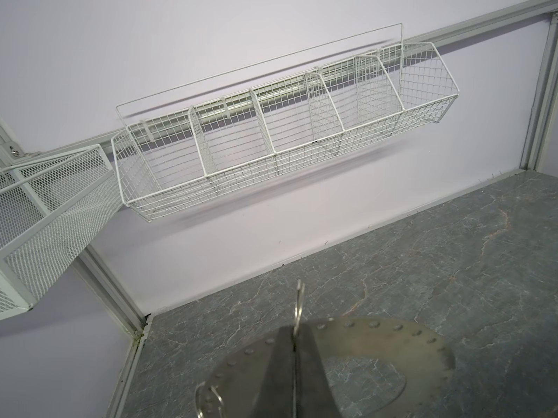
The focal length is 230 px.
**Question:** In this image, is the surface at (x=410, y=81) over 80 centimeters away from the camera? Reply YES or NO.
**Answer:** NO

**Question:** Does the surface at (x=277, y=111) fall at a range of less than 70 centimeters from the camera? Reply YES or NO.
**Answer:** YES

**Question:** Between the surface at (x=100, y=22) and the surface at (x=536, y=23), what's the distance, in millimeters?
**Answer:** 922

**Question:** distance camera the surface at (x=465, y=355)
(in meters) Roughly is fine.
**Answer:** 0.34

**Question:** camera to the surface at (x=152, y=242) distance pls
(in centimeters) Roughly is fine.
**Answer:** 56

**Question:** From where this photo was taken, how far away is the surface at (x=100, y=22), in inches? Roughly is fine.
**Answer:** 15

